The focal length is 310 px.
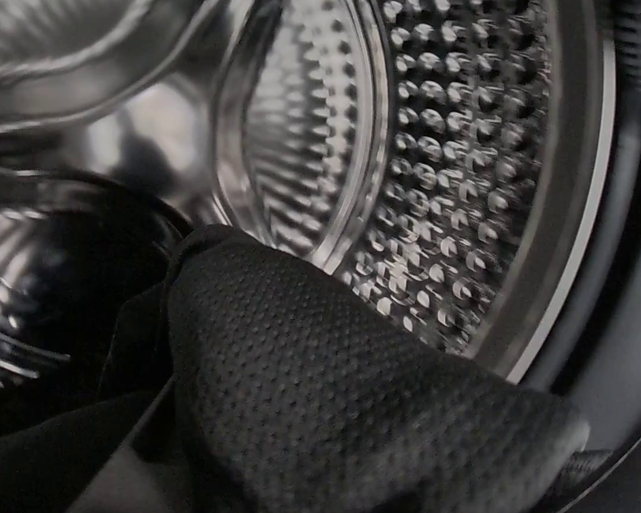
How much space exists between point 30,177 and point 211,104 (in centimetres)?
14.3

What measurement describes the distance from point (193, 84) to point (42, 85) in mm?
104

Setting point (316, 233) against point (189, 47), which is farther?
point (316, 233)

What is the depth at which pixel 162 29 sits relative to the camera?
0.144m

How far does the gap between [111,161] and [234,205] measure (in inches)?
4.18

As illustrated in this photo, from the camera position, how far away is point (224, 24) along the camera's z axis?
0.554 ft

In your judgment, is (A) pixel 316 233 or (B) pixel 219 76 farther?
(A) pixel 316 233

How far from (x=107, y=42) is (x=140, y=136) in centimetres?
6.9

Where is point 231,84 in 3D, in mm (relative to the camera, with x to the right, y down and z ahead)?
(-59, -124, 190)

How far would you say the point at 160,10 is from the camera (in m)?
0.139

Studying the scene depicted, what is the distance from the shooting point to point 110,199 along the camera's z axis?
0.590ft

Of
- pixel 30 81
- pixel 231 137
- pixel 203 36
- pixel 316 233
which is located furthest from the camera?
pixel 316 233

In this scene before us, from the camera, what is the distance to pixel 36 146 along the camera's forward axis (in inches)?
5.17

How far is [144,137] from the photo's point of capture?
17.1 cm

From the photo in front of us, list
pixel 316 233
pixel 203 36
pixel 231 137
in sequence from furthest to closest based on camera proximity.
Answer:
1. pixel 316 233
2. pixel 231 137
3. pixel 203 36

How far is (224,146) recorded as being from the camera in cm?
20.9

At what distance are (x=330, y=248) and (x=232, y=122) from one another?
0.190 metres

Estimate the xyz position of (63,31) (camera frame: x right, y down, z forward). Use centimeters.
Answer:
(-15.6, -14.0, 11.1)

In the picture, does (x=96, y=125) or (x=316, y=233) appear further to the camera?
(x=316, y=233)

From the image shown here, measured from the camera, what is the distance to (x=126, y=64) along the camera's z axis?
140 millimetres

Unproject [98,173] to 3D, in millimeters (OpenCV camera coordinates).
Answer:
(-150, -53, 165)

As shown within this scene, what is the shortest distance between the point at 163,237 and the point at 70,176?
0.085m

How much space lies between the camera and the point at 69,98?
0.129 metres
